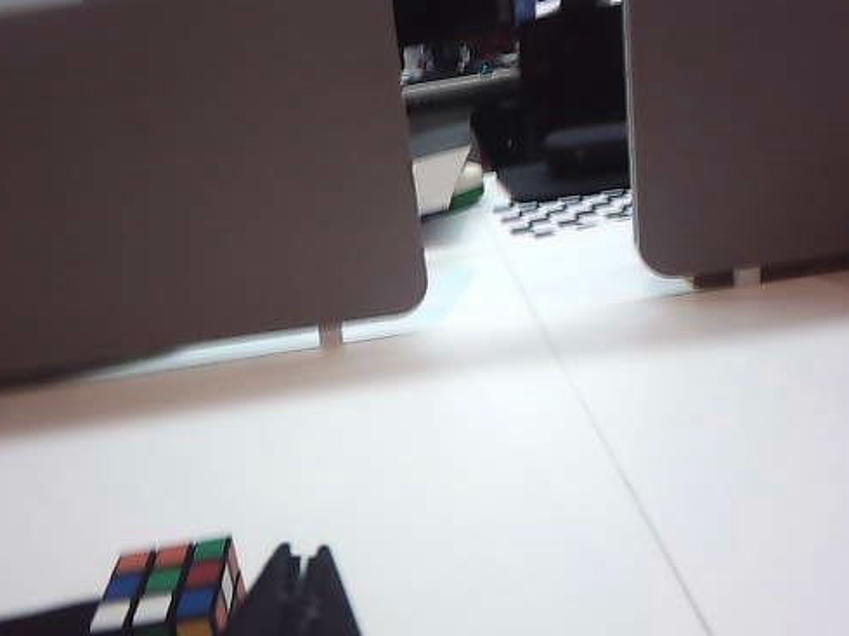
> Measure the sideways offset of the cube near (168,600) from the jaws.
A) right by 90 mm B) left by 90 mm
B
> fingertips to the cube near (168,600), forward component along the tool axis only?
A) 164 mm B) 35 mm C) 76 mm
A
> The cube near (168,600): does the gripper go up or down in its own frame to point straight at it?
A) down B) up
A
